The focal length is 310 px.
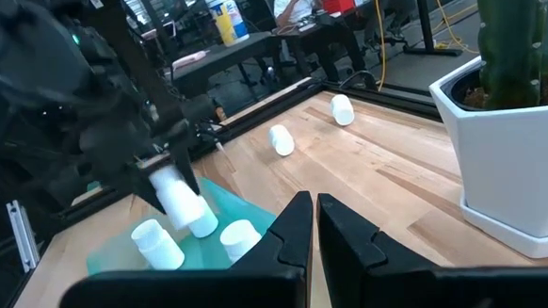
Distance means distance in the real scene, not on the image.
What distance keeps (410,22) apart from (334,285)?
4290 mm

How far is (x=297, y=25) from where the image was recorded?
2629 mm

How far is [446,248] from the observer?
27.9cm

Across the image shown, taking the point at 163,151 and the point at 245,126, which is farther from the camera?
the point at 245,126

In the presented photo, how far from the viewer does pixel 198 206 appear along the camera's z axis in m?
0.357

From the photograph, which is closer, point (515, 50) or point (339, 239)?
point (339, 239)

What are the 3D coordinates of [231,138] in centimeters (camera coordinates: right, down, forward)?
(-10.7, -3.8, 77.6)

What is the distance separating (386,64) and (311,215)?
12.409ft

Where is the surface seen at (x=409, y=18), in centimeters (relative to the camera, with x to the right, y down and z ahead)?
(162.6, -163.0, 353.1)

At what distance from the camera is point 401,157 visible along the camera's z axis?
426 mm

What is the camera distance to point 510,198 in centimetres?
22.8

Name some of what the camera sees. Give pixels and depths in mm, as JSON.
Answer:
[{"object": "held bottle", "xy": [183, 202], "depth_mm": 346}]

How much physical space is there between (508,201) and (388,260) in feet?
0.785

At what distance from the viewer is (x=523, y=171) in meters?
0.207

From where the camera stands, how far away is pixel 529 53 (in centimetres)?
19.5

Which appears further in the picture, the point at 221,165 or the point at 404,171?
the point at 221,165

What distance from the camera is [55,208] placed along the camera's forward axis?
722 mm

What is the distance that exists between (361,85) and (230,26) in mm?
745
